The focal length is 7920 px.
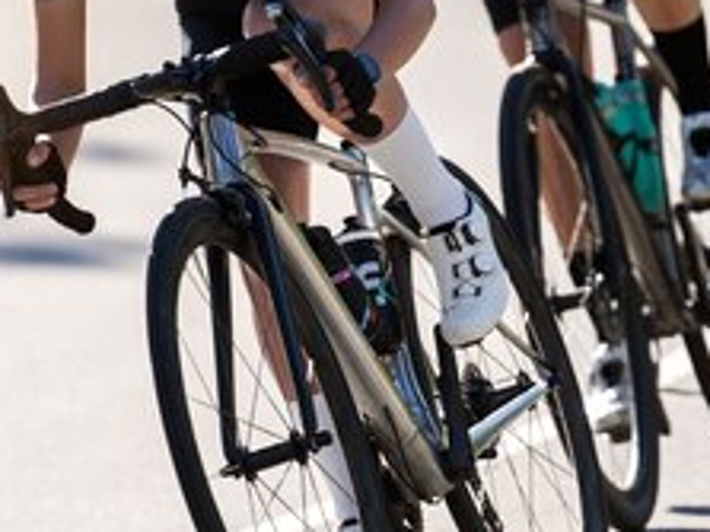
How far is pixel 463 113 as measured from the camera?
91.8 feet

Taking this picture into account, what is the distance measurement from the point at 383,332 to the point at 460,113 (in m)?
12.8

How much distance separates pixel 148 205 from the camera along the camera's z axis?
1004 inches

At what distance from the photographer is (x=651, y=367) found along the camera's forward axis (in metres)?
17.7

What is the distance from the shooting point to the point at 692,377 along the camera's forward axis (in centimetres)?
1987

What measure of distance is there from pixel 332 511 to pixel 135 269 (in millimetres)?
8901

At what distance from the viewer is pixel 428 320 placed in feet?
70.9

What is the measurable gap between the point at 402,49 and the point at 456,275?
955 mm

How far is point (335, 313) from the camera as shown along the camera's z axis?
14.8 metres

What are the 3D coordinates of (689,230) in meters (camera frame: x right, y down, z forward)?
(0.78, -0.08, 18.38)

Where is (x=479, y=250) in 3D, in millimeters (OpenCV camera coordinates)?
(247, -32, 15784)

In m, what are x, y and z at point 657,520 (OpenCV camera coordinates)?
(0.68, 0.58, 17.90)

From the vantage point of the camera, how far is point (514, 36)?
18.2 m

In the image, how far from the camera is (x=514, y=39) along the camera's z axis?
59.6ft

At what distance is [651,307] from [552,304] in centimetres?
72

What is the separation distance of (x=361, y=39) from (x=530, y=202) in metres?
2.36

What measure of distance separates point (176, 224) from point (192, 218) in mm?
76

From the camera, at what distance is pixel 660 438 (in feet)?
63.1
